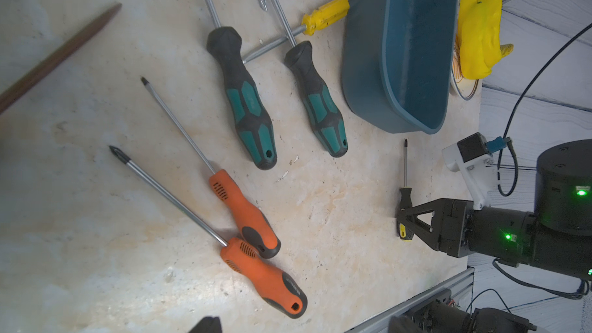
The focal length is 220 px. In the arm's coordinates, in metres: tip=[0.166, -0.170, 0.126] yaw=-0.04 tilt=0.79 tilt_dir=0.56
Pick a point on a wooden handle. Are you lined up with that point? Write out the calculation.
Wooden handle: pixel (47, 63)
Spot straight below the gripper: (211, 256)
Gap right in the picture ~ -0.085 m
Gap up in the picture ~ 0.119 m
Picture right, in the arm's axes = (cos(yaw), sin(yaw)) = (cos(-0.04), sin(-0.04)) = (0.999, -0.040)
Picture up, in the arm's axes = (-sin(yaw), cos(yaw)) = (0.040, 0.999)
Move = gap right * picture right + gap up * picture up = -0.085 * (0.999, -0.040) + 0.119 * (0.040, 0.999) = (-0.080, 0.122) m
Goal = tip + move = (0.166, -0.170) + (-0.080, 0.122) = (0.086, -0.048) m
Length of the move = sqrt((-0.080)**2 + 0.122**2) = 0.146 m
Lined up (within 0.02 m)? 0.146 >= 0.02, so no
